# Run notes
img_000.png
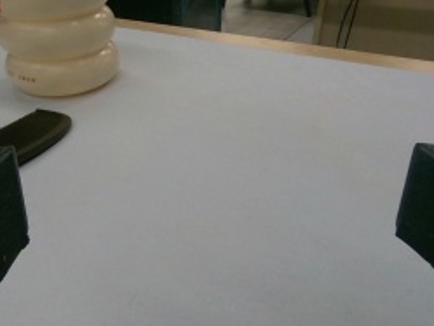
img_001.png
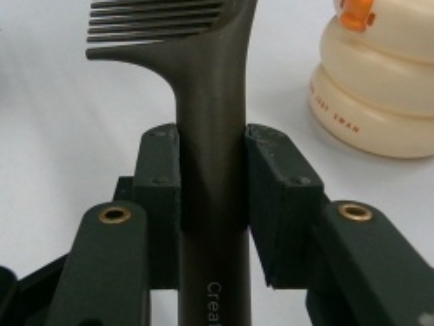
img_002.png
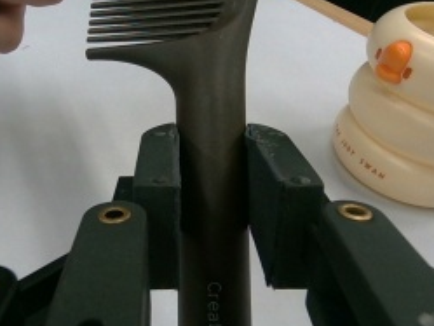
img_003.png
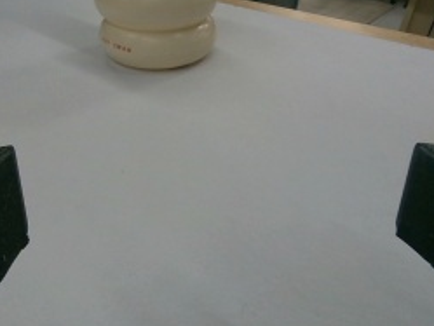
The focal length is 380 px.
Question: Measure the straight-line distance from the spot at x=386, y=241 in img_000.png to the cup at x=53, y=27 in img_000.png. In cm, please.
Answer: From the spot at x=386, y=241 in img_000.png to the cup at x=53, y=27 in img_000.png it is 27.3 cm.

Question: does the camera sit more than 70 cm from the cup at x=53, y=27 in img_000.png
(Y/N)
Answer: N.

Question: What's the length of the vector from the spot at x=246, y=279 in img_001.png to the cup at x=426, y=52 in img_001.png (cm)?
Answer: Taking depth into account, the spot at x=246, y=279 in img_001.png and the cup at x=426, y=52 in img_001.png are 15.7 cm apart.

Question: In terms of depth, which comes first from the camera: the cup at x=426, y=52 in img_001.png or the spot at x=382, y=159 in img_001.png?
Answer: The cup at x=426, y=52 in img_001.png and the spot at x=382, y=159 in img_001.png differ in depth, and the closer of them is the cup at x=426, y=52 in img_001.png.

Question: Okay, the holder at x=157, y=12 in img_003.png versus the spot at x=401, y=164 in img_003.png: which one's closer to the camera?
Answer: Between the holder at x=157, y=12 in img_003.png and the spot at x=401, y=164 in img_003.png, the lens is nearest to the spot at x=401, y=164 in img_003.png.

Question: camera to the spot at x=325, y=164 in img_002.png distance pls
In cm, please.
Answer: The spot at x=325, y=164 in img_002.png is at a depth of 27.3 cm.

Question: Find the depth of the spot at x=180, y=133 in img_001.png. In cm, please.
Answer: The spot at x=180, y=133 in img_001.png appears at a camera distance of 10.3 cm.

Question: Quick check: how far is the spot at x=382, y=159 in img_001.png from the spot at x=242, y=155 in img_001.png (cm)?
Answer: The vector from the spot at x=382, y=159 in img_001.png to the spot at x=242, y=155 in img_001.png has a length of 17.2 cm.

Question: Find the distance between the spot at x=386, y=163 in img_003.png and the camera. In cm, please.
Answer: From the look of it, the spot at x=386, y=163 in img_003.png is 22.7 cm from the camera.

